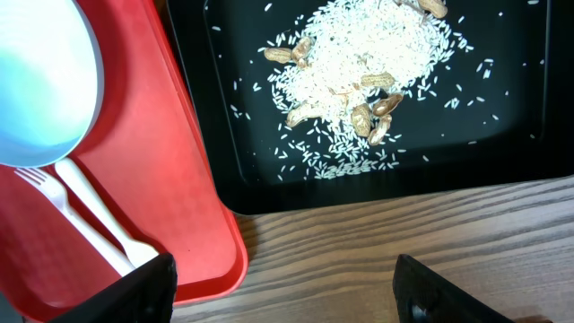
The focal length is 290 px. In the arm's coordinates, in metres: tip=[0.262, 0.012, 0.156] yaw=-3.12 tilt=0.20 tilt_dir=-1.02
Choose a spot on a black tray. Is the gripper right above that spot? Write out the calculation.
Black tray: at (525, 36)
Going straight down, the gripper lands at: (304, 154)
Gap right in the picture: about 0.157 m
Gap up in the picture: about 0.093 m
Picture right, in the arm's axes = (cos(yaw), sin(yaw)) = (cos(-3.12), sin(-3.12)) = (-1.000, -0.022)
Picture up, in the arm's axes = (-sin(yaw), cos(yaw)) = (0.022, -1.000)
Move = gap right * picture right + gap up * picture up = 0.157 * (-1.000, -0.022) + 0.093 * (0.022, -1.000) = (-0.155, -0.096) m
Target = tip + move = (0.262, 0.012) + (-0.155, -0.096) = (0.107, -0.084) m
Length of the move = sqrt((-0.155)^2 + (-0.096)^2) = 0.182 m
Lined up (within 0.02 m)? 0.182 >= 0.02, so no
